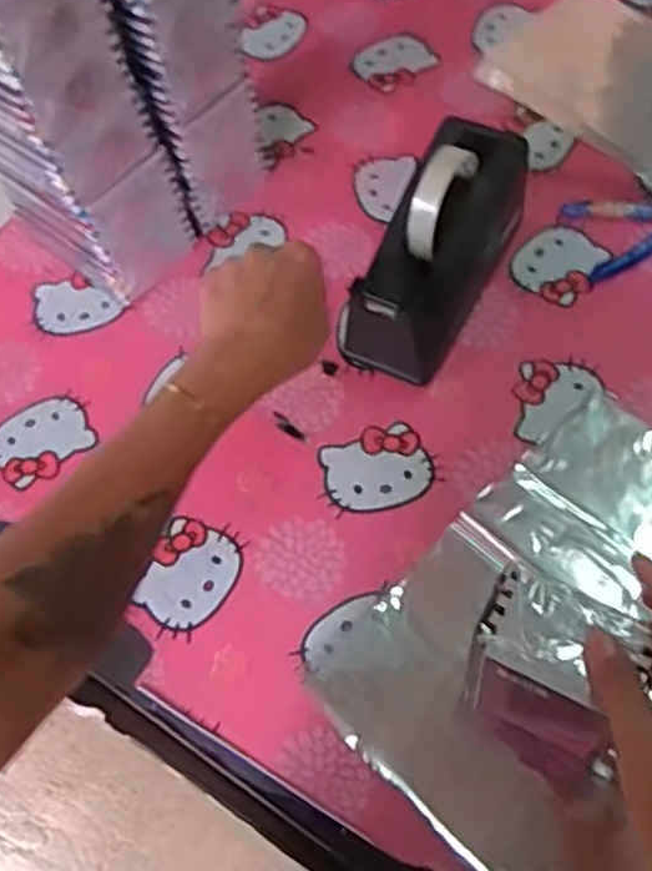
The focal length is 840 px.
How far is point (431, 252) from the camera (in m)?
0.629
